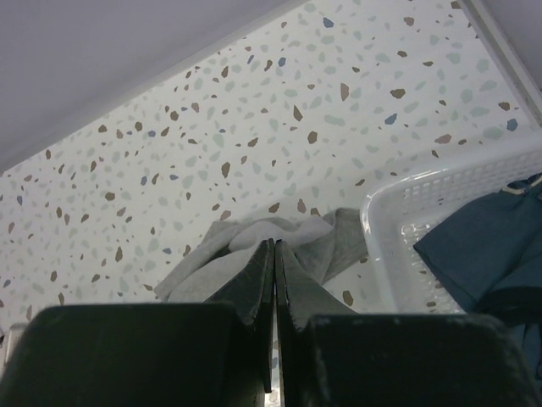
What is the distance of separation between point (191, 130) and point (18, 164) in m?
0.380

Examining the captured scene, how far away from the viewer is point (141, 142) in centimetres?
56.5

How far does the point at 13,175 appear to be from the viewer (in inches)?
25.15

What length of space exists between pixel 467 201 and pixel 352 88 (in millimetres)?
218

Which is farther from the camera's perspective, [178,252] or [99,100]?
[99,100]

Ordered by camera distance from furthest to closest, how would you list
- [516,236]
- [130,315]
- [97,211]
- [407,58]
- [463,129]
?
[97,211] → [407,58] → [463,129] → [516,236] → [130,315]

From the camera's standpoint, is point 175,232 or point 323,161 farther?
point 175,232

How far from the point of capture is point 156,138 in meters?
0.558

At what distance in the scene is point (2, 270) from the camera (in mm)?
610

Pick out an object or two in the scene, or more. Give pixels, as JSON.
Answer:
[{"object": "grey cloth", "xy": [255, 238]}]

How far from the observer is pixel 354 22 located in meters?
0.491

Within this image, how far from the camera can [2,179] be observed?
645 millimetres

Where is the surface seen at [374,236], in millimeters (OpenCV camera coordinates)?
(98, 29, 338)

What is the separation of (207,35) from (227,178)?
0.811ft

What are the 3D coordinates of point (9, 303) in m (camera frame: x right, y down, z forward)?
(-0.484, 0.172, 0.594)

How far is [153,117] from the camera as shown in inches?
22.28

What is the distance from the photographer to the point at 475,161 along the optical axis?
0.325 meters

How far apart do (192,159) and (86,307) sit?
1.703 feet
